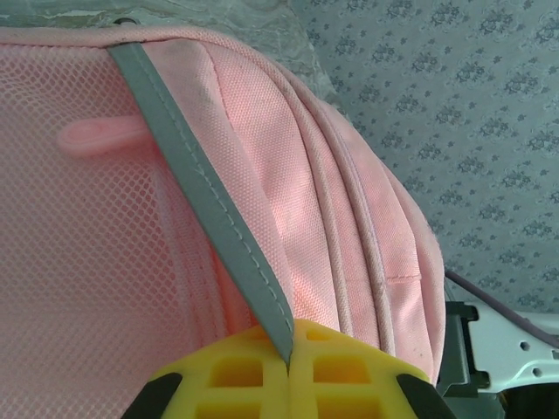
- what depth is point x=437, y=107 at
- 696 mm
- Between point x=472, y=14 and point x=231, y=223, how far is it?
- 713 mm
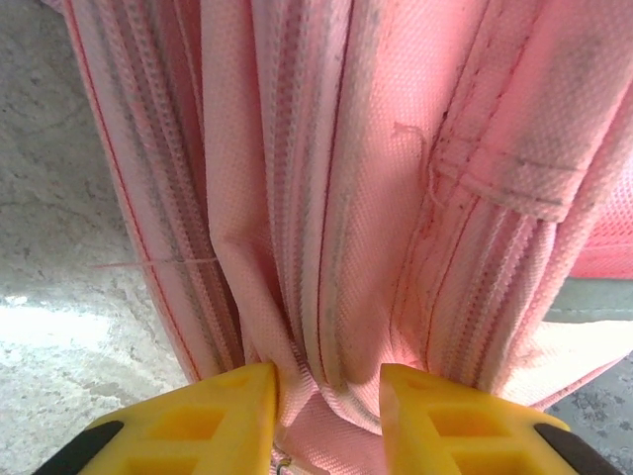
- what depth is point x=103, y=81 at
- 71 mm
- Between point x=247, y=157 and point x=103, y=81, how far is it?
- 30 mm
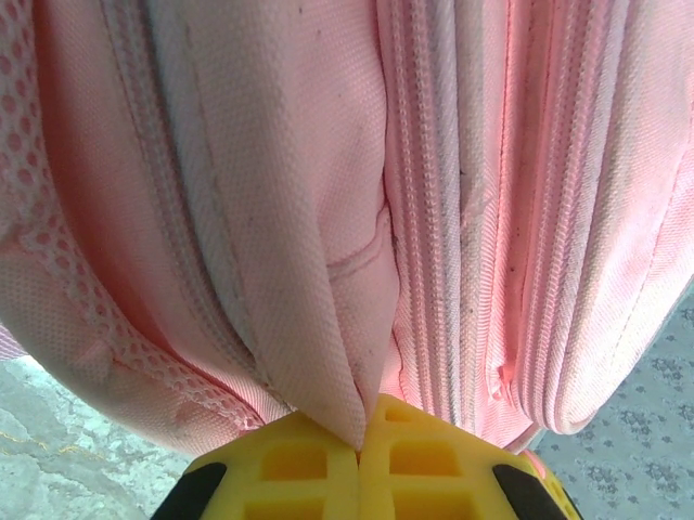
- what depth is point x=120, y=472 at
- 194 mm
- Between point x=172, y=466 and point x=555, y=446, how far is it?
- 735 mm
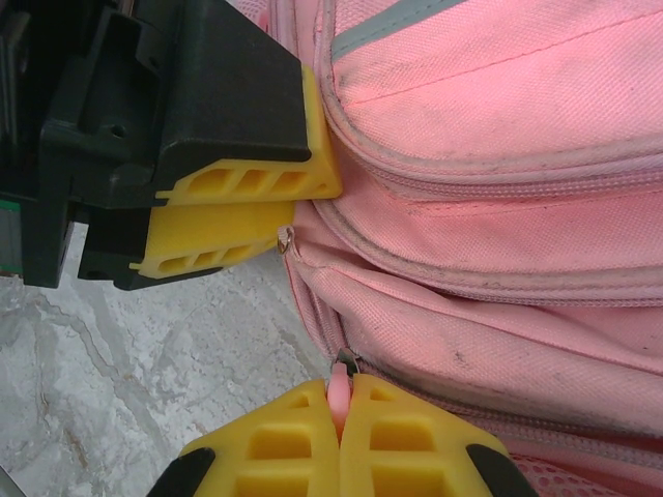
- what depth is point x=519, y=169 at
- 110 mm
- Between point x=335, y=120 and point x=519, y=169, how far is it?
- 56 mm
